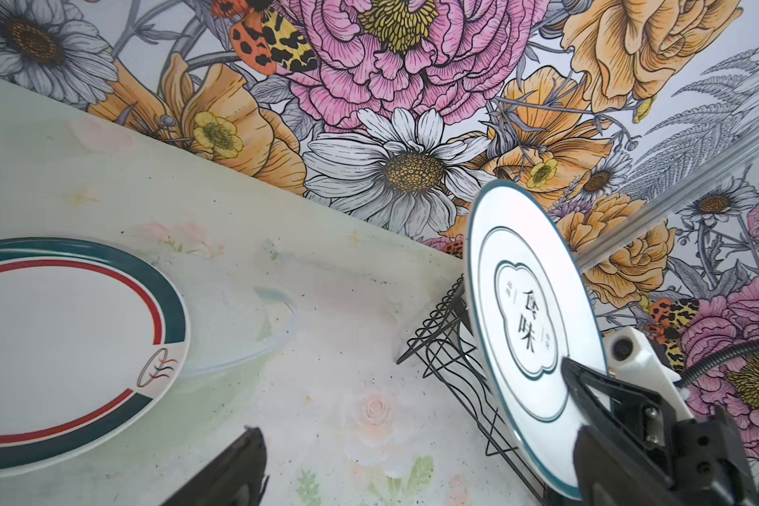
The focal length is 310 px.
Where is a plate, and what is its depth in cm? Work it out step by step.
Location: (87, 326)
Opposite edges: (88, 241), (88, 449)
Size in pixels = 449 - 241 = 208 px
Physical size ~ 17.5 cm
Depth = focal length * physical size / size in pixels = 310 * 17.5 / 208 = 26.1 cm
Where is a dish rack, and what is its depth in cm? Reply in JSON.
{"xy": [449, 357], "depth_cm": 53.1}
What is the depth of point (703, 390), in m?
0.631
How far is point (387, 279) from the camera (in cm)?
54.6
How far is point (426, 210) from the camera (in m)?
0.617
